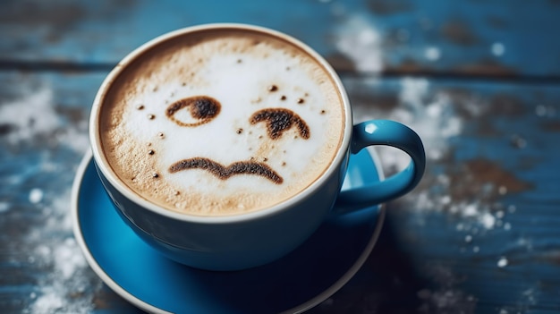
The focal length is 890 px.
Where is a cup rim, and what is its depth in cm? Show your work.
Location: (217, 218)
Edge pixels: (90, 132), (352, 122)
Size in the image = √((352 − 90)² + (132 − 122)²) = 262 px
Physical size ≈ 9.6 cm
Depth = focal length × physical size / size in the image = 890 × 9.6 / 262 = 32.6 cm
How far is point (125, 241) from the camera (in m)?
0.359
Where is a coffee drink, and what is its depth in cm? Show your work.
Location: (221, 121)
Edge pixels: (99, 130), (344, 114)
Size in the image = √((344 − 99)² + (130 − 114)²) = 246 px
Physical size ≈ 9.4 cm
Depth = focal length × physical size / size in the image = 890 × 9.4 / 246 = 34.0 cm
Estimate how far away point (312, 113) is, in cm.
34.6
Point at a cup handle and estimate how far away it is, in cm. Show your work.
Location: (396, 180)
Edge pixels: (360, 208), (404, 125)
Size in the image = √((404 − 360)² + (208 − 125)²) = 94 px
Physical size ≈ 3.6 cm
Depth = focal length × physical size / size in the image = 890 × 3.6 / 94 = 34.1 cm
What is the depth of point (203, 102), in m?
0.346
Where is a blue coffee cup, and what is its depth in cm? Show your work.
Location: (269, 220)
Edge pixels: (114, 204), (425, 161)
Size in the image = √((425 − 114)² + (204 − 161)²) = 314 px
Physical size ≈ 11.5 cm
Depth = focal length × physical size / size in the image = 890 × 11.5 / 314 = 32.6 cm
